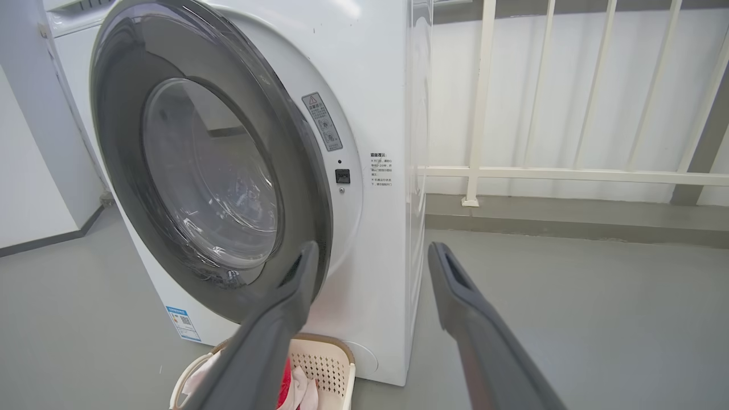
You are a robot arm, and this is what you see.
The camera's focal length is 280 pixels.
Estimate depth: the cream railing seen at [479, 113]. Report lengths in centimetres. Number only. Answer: 117.0
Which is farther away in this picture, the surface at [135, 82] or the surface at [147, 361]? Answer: surface at [147, 361]
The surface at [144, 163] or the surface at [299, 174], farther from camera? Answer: surface at [144, 163]
